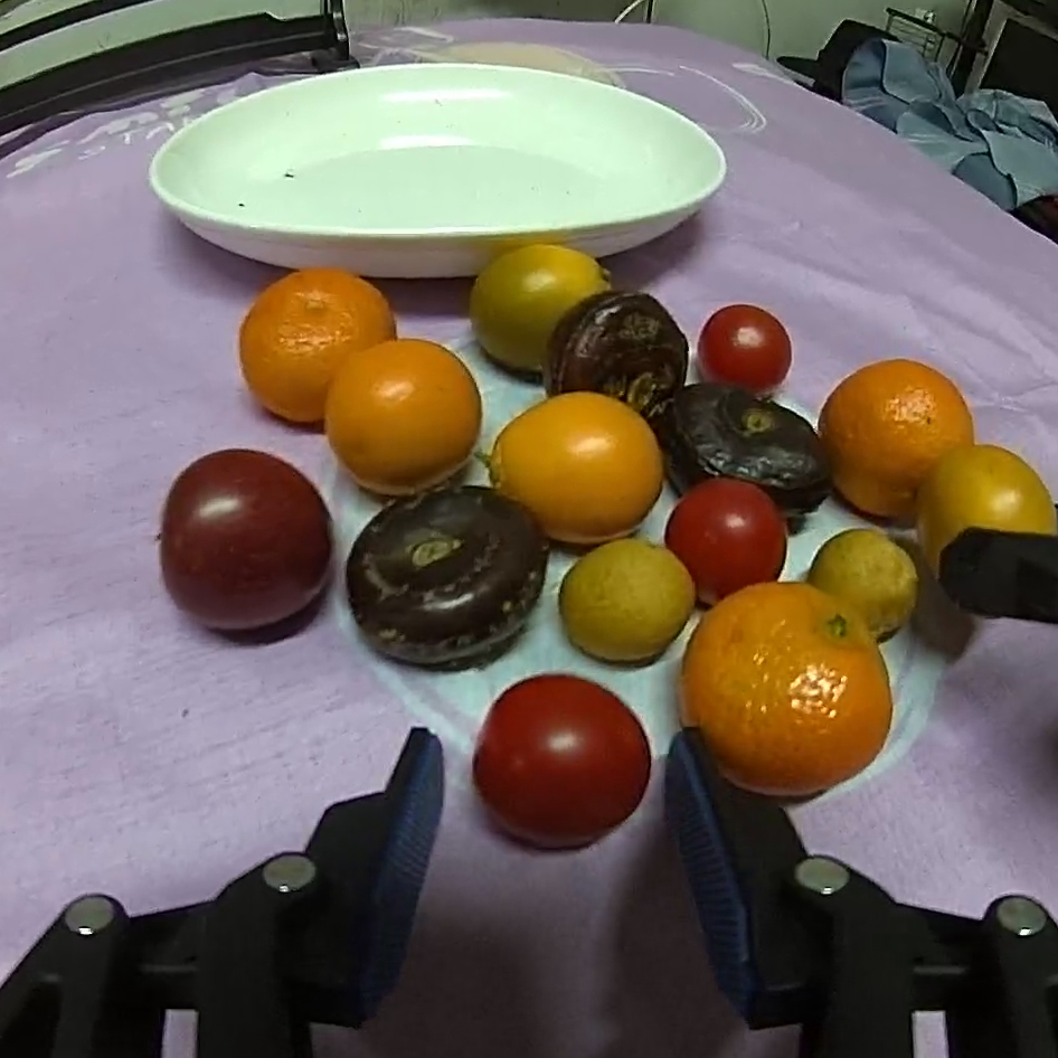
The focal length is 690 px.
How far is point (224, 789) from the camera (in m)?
0.12
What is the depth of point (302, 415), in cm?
16.9
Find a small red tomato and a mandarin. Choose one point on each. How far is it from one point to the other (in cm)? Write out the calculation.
Small red tomato: at (561, 759), depth: about 10.6 cm
Mandarin: at (785, 687), depth: about 11.3 cm
Offset in the image plane: about 4.0 cm
Depth offset = 11.3 - 10.6 = 0.7 cm
Total distance = sqrt(offset in the image plane^2 + depth offset^2) = sqrt(4.0^2 + 0.7^2) = 4.1 cm
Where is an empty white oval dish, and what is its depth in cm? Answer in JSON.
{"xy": [216, 185], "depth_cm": 24.6}
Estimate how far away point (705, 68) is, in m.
0.46
